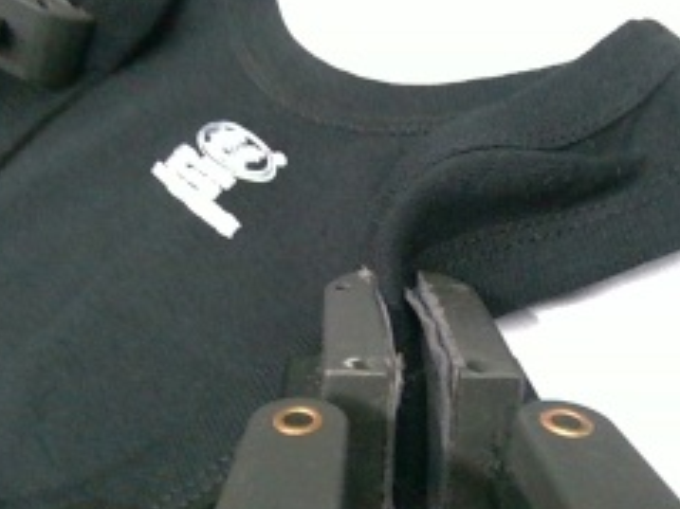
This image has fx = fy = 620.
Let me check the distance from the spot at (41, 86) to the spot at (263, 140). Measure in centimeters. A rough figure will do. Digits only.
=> 7
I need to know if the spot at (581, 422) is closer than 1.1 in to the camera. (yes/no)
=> No
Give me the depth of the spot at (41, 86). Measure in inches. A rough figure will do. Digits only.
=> 7
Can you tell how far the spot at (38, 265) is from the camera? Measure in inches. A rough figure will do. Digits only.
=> 5
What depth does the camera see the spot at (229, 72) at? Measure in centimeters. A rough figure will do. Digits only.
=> 16
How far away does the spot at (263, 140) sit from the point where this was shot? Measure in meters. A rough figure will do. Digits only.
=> 0.15
